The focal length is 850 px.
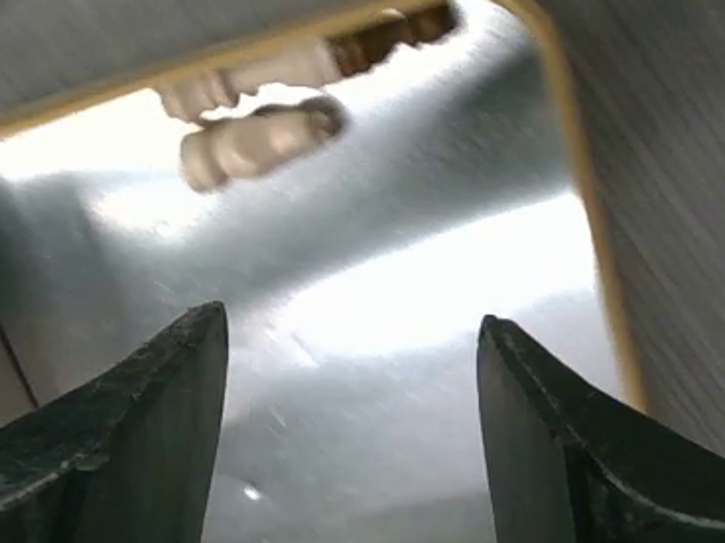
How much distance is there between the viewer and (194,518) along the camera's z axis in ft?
0.41

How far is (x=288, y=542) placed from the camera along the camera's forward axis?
11.04 inches

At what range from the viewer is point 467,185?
227mm

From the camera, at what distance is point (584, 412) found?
3.90 inches

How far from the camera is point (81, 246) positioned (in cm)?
25.4

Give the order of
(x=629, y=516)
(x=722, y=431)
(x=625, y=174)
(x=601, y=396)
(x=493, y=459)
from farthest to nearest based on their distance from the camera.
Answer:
(x=722, y=431), (x=625, y=174), (x=493, y=459), (x=601, y=396), (x=629, y=516)

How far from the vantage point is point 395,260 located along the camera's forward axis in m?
0.24

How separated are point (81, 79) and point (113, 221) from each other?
41mm

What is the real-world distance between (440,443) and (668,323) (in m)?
0.07

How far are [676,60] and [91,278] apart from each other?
175mm

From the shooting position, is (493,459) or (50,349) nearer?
(493,459)

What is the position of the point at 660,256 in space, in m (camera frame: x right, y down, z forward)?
(0.079, -0.004, 0.226)

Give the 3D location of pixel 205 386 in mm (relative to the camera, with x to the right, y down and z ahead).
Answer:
(-24, 18, 133)

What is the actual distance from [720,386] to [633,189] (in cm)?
6.3

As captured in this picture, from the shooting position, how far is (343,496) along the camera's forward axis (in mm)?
270

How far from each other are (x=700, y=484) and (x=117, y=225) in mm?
204

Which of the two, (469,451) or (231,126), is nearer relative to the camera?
(231,126)

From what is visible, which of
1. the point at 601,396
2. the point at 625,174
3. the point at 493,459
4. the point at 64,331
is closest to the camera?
the point at 601,396

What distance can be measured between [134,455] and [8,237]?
185 mm

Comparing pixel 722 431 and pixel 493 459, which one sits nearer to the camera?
pixel 493 459

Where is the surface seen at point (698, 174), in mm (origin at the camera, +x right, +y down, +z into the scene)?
(86, -25, 217)

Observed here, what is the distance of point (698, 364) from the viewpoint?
0.773 ft

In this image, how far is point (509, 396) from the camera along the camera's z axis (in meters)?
0.11
